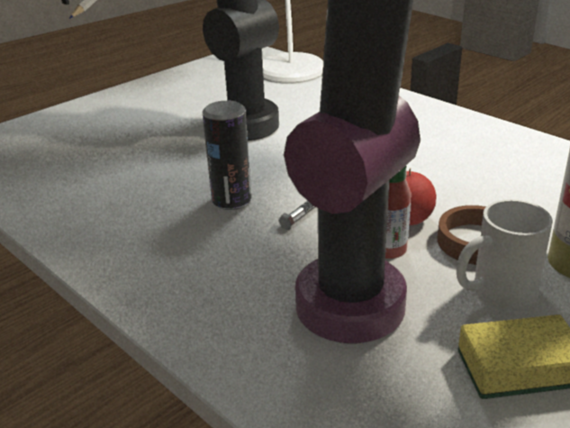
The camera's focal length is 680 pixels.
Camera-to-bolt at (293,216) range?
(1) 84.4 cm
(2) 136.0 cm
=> 1
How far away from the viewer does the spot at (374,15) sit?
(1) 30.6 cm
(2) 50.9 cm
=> 2
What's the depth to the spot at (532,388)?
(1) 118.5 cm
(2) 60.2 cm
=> 2
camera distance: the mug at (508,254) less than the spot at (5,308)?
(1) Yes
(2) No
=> 1
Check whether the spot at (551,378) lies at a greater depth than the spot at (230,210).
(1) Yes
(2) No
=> 2
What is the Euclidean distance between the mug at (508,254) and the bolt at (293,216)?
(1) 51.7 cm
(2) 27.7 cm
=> 2
